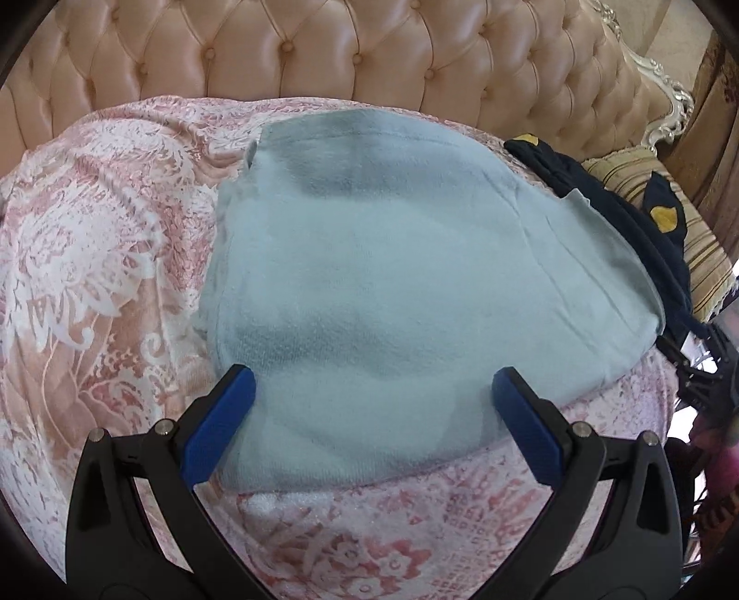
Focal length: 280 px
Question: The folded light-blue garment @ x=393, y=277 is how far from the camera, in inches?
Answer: About 5.6 in

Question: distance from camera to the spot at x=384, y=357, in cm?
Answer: About 12.4 cm

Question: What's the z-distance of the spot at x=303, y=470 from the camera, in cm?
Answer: About 9.8 cm

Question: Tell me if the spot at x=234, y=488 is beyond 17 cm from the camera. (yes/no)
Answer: No

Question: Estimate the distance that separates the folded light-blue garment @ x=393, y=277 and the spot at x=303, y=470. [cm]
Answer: About 10.0 cm

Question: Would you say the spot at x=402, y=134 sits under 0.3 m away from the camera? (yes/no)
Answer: Yes

